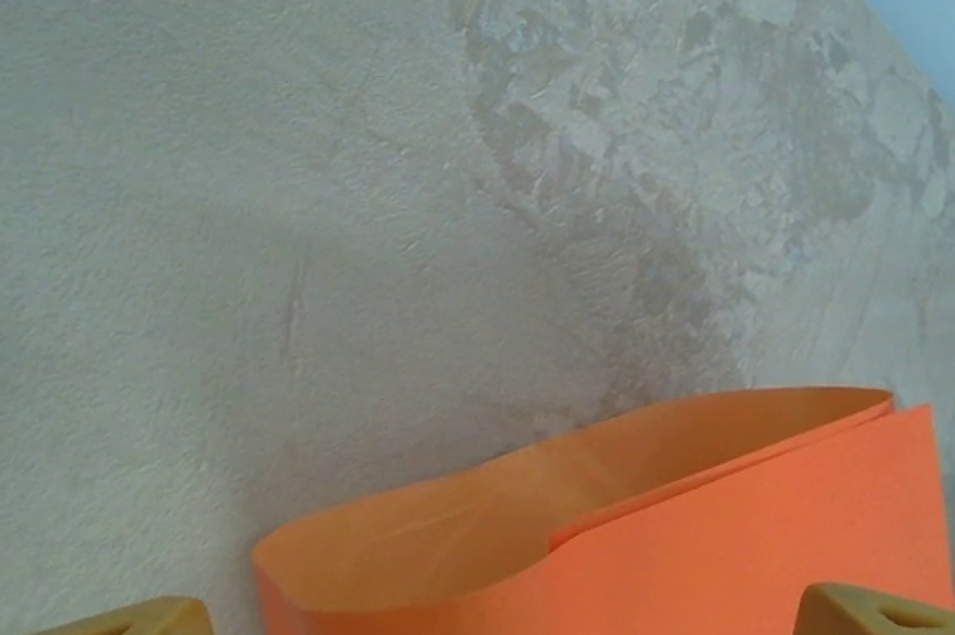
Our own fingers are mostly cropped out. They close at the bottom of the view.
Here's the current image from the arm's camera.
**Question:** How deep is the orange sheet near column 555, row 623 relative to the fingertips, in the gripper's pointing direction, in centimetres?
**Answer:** 1.7cm

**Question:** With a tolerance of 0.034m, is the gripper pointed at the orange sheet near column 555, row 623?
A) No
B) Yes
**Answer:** B

